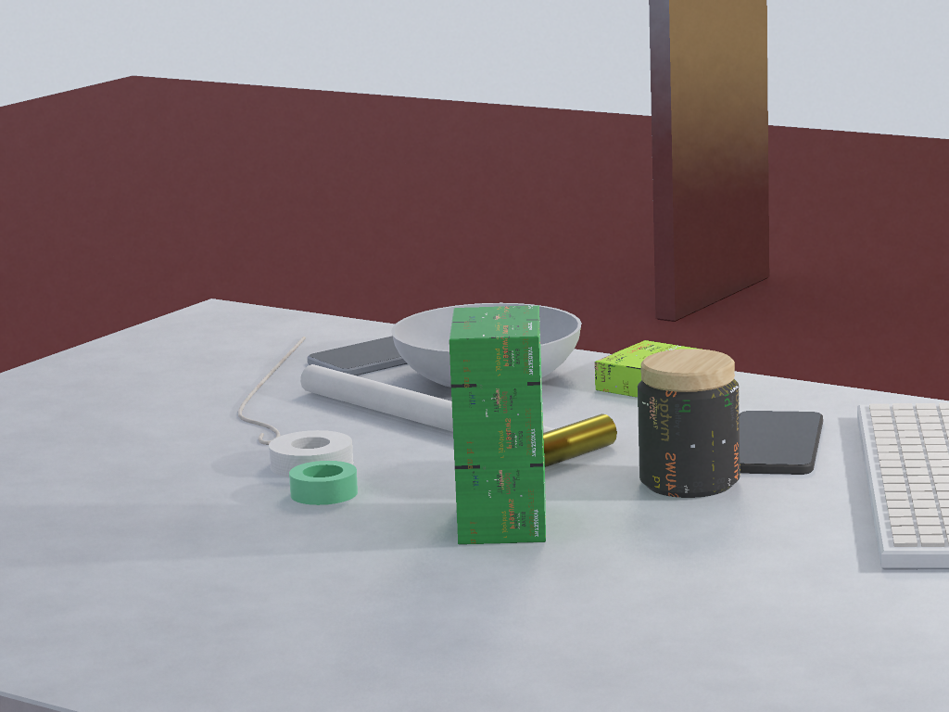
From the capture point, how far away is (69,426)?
2203 millimetres

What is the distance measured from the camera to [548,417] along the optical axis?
7.128ft

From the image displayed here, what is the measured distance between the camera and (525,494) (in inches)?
73.29

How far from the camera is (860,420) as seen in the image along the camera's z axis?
208.7cm

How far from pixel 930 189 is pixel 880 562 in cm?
453.1

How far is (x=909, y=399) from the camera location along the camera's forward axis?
2.183 metres

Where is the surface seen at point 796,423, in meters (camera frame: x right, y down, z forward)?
(0.266, 0.055, 2.102)

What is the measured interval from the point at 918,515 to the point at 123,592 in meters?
0.575

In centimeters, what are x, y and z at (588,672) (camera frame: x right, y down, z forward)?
(7.3, 20.3, 163.3)

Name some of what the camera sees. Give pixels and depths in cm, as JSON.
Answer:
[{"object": "jar", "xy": [689, 423], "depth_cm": 193.3}, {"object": "phone", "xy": [778, 441], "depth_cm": 205.5}]

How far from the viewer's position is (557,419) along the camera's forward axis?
2166 millimetres

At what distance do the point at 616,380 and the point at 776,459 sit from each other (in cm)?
25.2

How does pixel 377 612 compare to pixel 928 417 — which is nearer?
pixel 377 612

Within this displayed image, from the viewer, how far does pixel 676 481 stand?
1.948 metres

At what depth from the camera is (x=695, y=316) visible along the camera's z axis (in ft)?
16.871

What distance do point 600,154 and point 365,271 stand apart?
135.3 cm

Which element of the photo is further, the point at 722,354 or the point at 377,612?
the point at 722,354

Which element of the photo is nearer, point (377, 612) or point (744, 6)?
point (377, 612)
